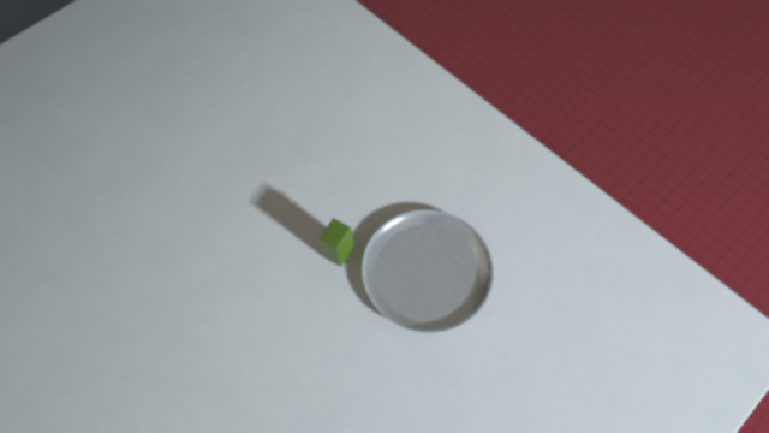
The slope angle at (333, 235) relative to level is 0°.
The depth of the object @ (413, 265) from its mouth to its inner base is 0.011 meters.
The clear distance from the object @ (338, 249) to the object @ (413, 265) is 0.018 meters.
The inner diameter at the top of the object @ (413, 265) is 0.163 meters.
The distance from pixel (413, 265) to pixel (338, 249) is 0.105 meters.
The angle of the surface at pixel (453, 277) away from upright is 90°.
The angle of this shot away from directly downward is 27°.
